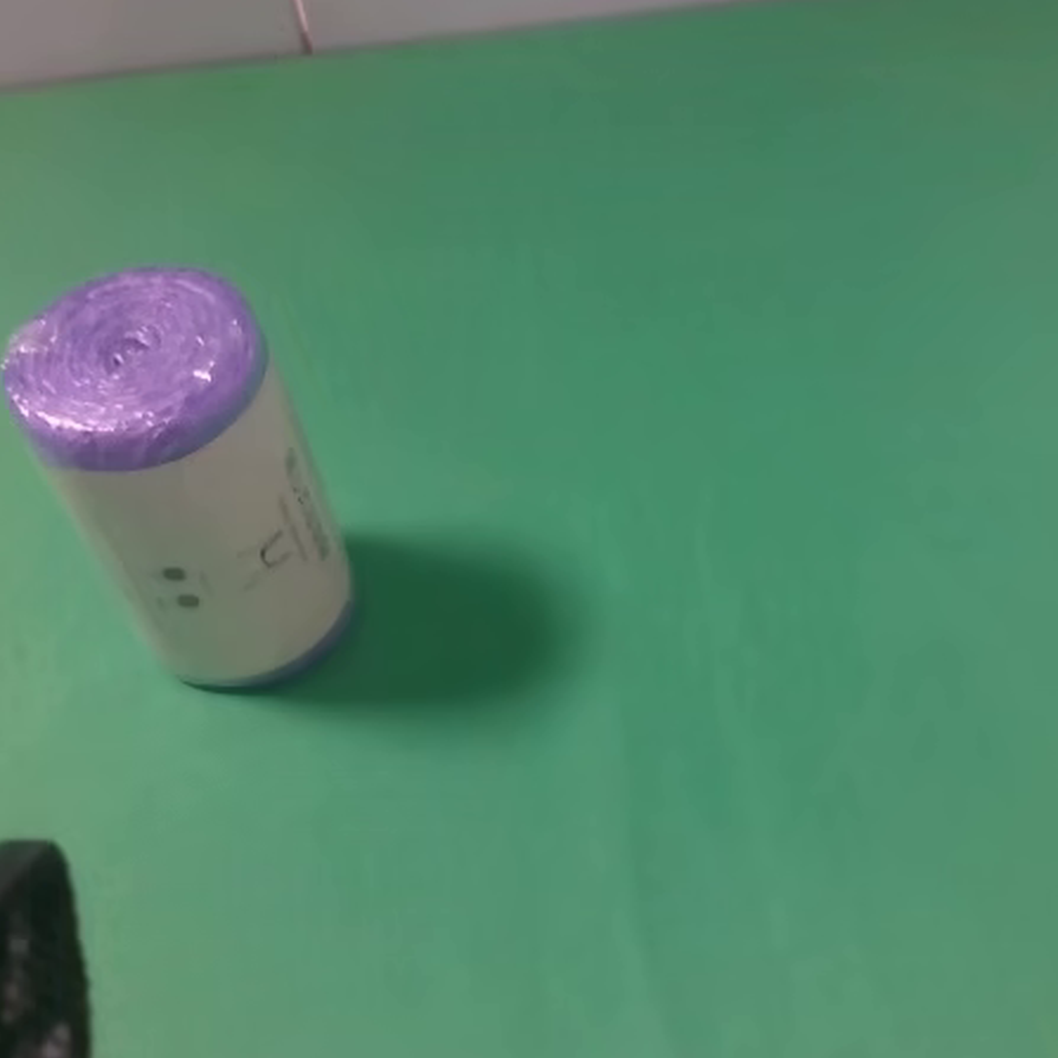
**Question:** I'd like the real length of the purple-topped canister at (181, 476), please. I need it in mm.
**Answer:** 125mm

**Question:** Would the purple-topped canister at (181, 476) make it through a 120mm-wide passage?
**Answer:** yes

**Question:** So how far away from us is the purple-topped canister at (181, 476) in this picture (mm)?
**Answer:** 355mm

